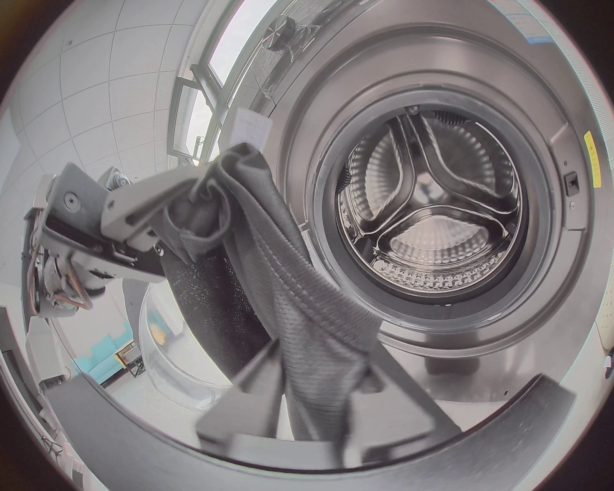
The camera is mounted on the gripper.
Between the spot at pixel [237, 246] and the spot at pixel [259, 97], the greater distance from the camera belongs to the spot at pixel [259, 97].
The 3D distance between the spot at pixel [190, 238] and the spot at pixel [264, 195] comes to 3.9 cm.
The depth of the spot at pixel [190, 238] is 6.6 cm.
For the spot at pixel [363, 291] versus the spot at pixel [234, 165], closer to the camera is the spot at pixel [234, 165].
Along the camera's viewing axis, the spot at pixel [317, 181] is 22.7 cm out.
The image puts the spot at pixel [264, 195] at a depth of 7.0 cm.
